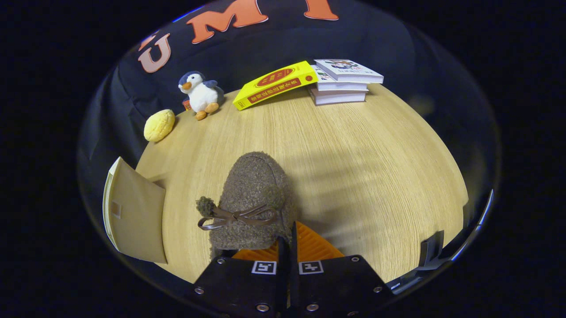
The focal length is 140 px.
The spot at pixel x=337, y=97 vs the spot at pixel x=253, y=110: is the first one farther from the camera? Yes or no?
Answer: No.
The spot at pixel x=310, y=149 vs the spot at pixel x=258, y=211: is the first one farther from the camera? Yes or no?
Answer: Yes.
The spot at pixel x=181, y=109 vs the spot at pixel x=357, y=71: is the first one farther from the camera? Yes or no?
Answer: Yes.
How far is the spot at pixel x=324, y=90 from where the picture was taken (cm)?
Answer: About 32.2 cm.
